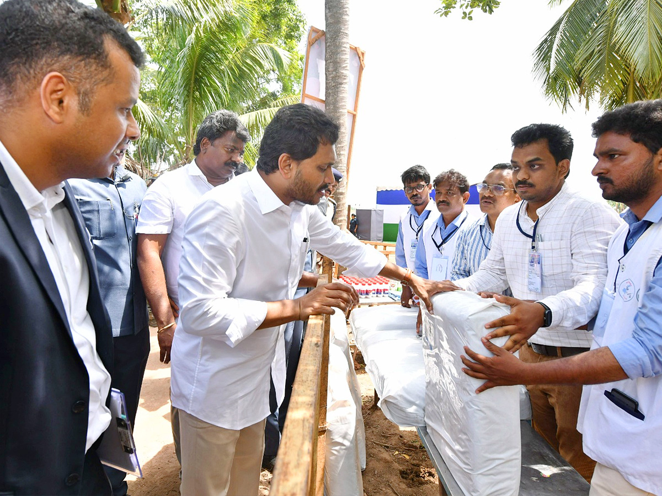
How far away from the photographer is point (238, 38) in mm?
11742

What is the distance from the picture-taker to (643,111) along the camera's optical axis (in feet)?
5.50

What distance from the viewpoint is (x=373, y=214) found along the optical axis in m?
19.0

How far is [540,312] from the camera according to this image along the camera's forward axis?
1.72 metres

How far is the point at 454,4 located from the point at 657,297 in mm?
4364

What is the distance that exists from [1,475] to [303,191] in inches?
52.2

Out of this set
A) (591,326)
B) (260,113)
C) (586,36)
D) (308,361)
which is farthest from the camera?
(260,113)

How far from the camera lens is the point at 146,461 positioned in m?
3.14

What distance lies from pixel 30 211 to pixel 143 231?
1.58m

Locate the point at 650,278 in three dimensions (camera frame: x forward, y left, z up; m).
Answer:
(1.45, -1.19, -0.11)

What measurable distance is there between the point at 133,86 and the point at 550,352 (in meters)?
2.45

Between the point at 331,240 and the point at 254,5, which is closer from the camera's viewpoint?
the point at 331,240

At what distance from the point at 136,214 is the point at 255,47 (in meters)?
13.4

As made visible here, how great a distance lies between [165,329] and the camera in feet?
8.02

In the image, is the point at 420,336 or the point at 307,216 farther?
the point at 420,336

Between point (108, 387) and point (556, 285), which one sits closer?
point (108, 387)

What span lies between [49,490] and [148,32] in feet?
50.9

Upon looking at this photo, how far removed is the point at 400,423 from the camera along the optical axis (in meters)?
2.35

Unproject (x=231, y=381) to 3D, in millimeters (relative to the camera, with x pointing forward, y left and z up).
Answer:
(1718, 437, -588)

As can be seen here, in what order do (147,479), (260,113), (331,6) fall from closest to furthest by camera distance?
1. (147,479)
2. (331,6)
3. (260,113)

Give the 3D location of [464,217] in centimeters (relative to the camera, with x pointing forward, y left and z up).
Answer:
(407, -139, 32)

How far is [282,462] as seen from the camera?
676 mm

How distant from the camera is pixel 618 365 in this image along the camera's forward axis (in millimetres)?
1393
